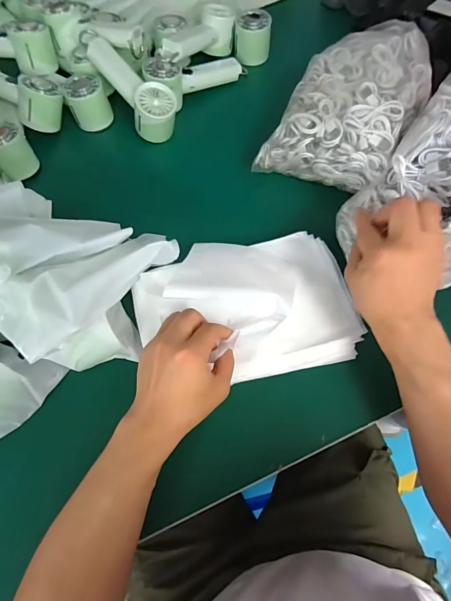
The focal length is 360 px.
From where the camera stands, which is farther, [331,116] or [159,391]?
[331,116]

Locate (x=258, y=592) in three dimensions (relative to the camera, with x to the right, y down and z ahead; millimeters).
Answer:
(35, 308, 364)

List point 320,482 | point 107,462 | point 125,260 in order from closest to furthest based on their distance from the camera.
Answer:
point 107,462 < point 125,260 < point 320,482

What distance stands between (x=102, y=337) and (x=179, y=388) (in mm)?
126

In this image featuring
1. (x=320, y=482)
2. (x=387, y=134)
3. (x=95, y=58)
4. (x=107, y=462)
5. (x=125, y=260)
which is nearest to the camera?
(x=107, y=462)

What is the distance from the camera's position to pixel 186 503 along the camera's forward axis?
0.398 metres

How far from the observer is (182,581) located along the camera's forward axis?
464 millimetres

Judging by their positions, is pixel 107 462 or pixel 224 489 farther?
pixel 224 489

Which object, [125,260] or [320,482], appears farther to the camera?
[320,482]

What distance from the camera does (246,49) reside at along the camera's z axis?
0.674 metres

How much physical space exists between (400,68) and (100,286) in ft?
1.624

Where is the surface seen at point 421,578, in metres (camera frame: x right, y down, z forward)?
(0.257, 0.365, 0.452)

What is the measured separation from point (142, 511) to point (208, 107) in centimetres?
63.5

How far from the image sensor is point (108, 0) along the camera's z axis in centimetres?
75.0

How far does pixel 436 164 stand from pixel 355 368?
276 mm

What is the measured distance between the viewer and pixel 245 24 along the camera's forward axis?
652mm

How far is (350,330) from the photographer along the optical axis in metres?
0.443

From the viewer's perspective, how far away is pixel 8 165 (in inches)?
21.28

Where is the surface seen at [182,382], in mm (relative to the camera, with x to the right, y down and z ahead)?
(-40, 77, 332)

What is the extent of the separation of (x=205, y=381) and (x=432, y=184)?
0.382 meters

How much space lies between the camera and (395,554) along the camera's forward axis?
46.3 cm

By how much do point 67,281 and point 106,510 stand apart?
0.224 metres

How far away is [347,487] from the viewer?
51.2 centimetres
